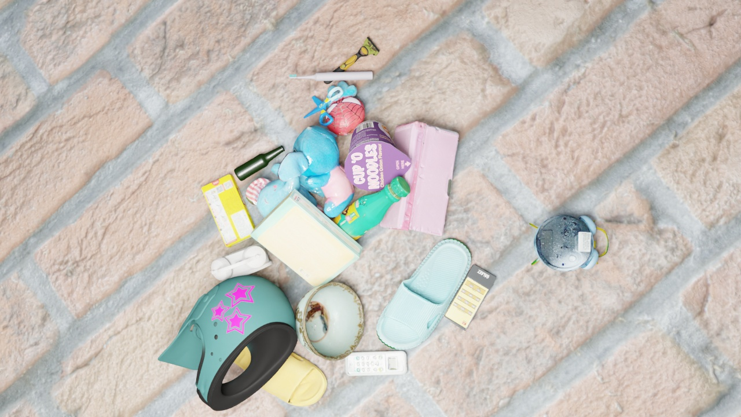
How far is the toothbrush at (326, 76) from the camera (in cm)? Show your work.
Edges: (289, 77), (373, 75)
Actual size parallel to the image plane ≈ 19.0 cm
Size in pixels = √((373 - 289)² + (77 - 75)²) = 84 px
Focal length ≈ 530 px
Distance from the camera = focal length · actual size / size in pixels = 530 · 19.0 / 84 = 119.9 cm
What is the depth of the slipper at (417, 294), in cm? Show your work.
Edges: (459, 241), (391, 348)
Actual size parallel to the image plane ≈ 27.0 cm
Size in pixels = √((459 - 391)² + (348 - 241)²) = 127 px
Distance from the camera = focal length · actual size / size in pixels = 530 · 27.0 / 127 = 112.7 cm
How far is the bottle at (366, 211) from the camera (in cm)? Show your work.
Edges: (343, 229), (407, 182)
Actual size parallel to the image plane ≈ 16.9 cm
Size in pixels = √((407 - 343)² + (229 - 182)²) = 79 px
Distance from the camera = focal length · actual size / size in pixels = 530 · 16.9 / 79 = 113.4 cm
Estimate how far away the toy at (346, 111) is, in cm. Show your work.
Edges: (345, 81), (345, 135)
Actual size parallel to the image plane ≈ 12.1 cm
Size in pixels = 135 - 81 = 54 px
Distance from the camera = focal length · actual size / size in pixels = 530 · 12.1 / 54 = 118.8 cm
